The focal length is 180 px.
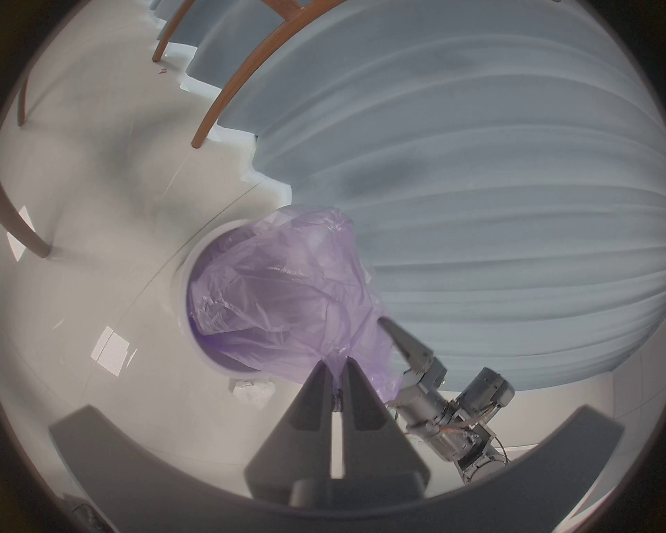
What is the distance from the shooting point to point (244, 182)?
46.7cm

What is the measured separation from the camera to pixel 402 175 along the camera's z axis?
36.2cm

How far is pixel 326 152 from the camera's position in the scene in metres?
0.397

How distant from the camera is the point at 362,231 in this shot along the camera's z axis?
1.835ft

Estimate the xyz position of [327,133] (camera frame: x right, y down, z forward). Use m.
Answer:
(-0.012, -0.285, 0.331)

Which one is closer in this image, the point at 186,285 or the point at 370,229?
the point at 186,285

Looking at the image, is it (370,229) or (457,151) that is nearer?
(457,151)

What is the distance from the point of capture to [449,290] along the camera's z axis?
21.74 inches

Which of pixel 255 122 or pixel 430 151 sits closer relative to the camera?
pixel 430 151

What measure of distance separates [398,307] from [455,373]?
86.5 cm

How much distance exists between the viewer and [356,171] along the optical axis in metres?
0.430

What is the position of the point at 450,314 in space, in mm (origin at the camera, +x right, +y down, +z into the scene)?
(463, 189, 623)

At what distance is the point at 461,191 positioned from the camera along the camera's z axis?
299 millimetres

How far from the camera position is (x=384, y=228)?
1.700 ft

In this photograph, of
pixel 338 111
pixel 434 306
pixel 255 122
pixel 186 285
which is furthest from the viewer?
pixel 434 306

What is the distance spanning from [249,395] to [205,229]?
0.435m

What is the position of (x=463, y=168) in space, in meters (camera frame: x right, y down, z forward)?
(0.267, -0.202, 0.289)

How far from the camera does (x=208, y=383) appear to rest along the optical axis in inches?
12.97

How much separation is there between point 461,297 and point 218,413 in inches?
32.13

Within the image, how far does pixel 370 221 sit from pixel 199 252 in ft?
1.467

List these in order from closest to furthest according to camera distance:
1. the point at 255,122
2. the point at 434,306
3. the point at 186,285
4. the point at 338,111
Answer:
the point at 186,285, the point at 338,111, the point at 255,122, the point at 434,306

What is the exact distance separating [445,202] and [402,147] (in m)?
0.167

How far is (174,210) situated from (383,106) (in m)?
0.479
